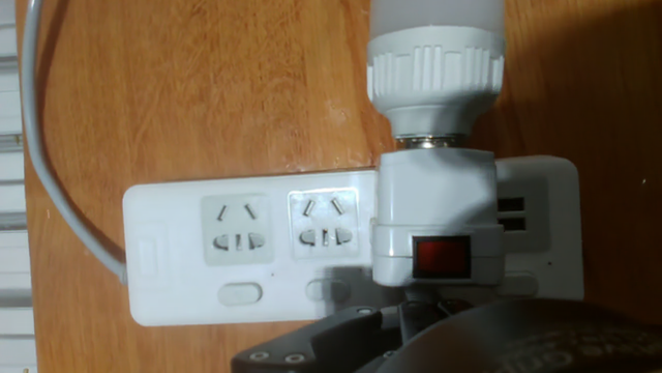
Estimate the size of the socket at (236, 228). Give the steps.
Actual size ≈ 3.3 cm
Edges: (235, 195), (239, 264)
Size in the image = √((239 − 235)² + (264 − 195)²) = 69 px
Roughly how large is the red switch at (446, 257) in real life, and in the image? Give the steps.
Actual size ≈ 1.8 cm
Edges: (414, 257), (470, 257)
Size in the image = 470 − 414 = 56 px
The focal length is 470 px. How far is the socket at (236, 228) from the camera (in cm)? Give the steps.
Depth = focal length × actual size ÷ size in the image = 470 × 3.3 ÷ 69 = 22.5 cm
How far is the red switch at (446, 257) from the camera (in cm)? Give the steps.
Depth = focal length × actual size ÷ size in the image = 470 × 1.8 ÷ 56 = 15.1 cm
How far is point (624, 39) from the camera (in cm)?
23.5
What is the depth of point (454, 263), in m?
0.152
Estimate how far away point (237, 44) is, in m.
0.254
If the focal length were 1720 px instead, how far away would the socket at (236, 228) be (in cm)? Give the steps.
Depth = focal length × actual size ÷ size in the image = 1720 × 3.3 ÷ 69 = 82.3 cm
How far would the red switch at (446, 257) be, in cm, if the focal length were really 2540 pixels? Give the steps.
Depth = focal length × actual size ÷ size in the image = 2540 × 1.8 ÷ 56 = 81.6 cm
